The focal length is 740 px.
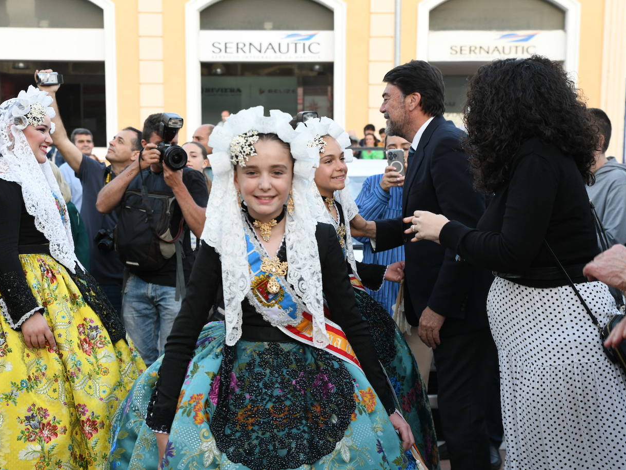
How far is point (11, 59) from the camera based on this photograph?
1672 cm

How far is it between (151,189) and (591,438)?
3.06 meters

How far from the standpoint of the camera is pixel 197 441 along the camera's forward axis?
239 centimetres

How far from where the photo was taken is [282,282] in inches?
104

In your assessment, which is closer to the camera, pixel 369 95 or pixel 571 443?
pixel 571 443

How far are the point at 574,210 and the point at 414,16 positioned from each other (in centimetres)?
1450

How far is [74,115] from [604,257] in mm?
17403

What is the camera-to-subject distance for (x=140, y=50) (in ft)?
52.2

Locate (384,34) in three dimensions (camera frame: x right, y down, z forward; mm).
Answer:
(1556, -4340, 16050)

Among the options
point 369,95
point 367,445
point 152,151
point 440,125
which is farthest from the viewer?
point 369,95

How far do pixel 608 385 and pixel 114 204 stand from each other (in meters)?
3.18

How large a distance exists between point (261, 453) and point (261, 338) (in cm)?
43

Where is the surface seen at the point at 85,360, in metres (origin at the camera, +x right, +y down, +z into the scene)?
(-1.09, 0.60, 3.58)

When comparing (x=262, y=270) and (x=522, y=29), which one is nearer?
(x=262, y=270)

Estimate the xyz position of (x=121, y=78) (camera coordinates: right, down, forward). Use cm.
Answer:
(-412, -336, 1605)

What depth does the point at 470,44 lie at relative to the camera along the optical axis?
1691 cm

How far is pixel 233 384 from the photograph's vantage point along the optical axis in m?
2.52

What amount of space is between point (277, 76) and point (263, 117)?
50.0 feet

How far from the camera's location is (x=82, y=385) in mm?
3517

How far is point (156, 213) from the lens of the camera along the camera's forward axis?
452 cm

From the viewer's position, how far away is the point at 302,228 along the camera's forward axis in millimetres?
2681

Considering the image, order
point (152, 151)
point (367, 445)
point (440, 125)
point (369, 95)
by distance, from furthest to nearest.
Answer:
point (369, 95) → point (152, 151) → point (440, 125) → point (367, 445)

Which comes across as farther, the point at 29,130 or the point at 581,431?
the point at 29,130
